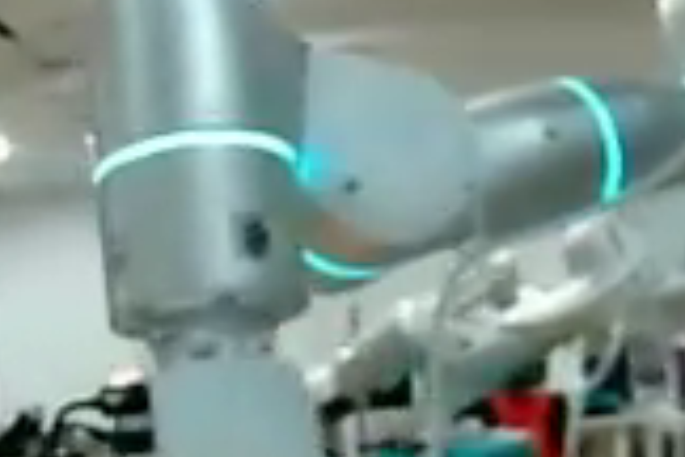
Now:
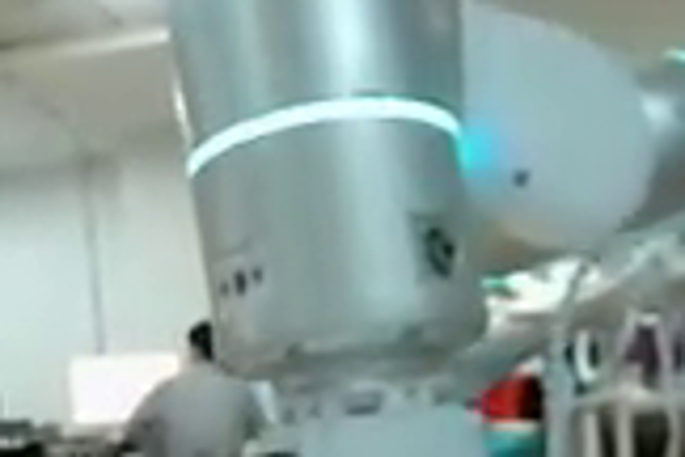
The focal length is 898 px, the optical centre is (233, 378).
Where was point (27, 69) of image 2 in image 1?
[73, 89]
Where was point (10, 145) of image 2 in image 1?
[58, 163]
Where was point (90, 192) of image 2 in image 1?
hidden
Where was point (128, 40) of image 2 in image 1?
hidden
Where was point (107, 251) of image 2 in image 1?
hidden
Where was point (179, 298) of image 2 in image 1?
hidden
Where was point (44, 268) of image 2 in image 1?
[89, 284]
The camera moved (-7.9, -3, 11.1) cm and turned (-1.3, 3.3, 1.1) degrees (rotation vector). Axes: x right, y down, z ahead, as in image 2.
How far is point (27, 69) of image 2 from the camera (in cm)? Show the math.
Same point in image 1: (73, 89)
Lens distortion: too large to triangulate
Depth ≈ 389.0 cm
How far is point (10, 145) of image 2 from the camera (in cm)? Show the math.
Same point in image 1: (58, 163)
Lens distortion: too large to triangulate
Depth ≈ 490.2 cm
